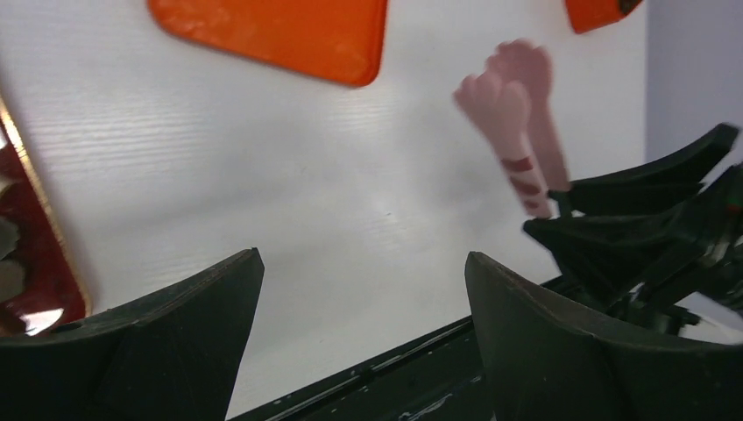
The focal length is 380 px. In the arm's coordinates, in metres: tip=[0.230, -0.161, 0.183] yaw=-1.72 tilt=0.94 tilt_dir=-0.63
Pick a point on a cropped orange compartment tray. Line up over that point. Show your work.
Cropped orange compartment tray: at (318, 37)
Going straight down, the gripper lands at: (252, 217)
Gap right in the image ≈ 0.058 m
Gap up in the image ≈ 0.150 m
Image right, in the arm's axes = (cos(yaw), sin(yaw)) = (cos(-1.72), sin(-1.72)) = (-0.149, -0.989)
Image up, in the arm's axes = (-sin(yaw), cos(yaw)) = (0.989, -0.149)
Move = gap right × image right + gap up × image up = 0.058 × (-0.149, -0.989) + 0.150 × (0.989, -0.149) = (0.140, -0.080) m
New position = tip + move = (0.230, -0.161) + (0.140, -0.080) = (0.370, -0.241) m
Distance to move = √(0.140² + (-0.080)²) = 0.161 m
Lined up before the move (within 0.02 m)? 0.161 ≥ 0.02, so no
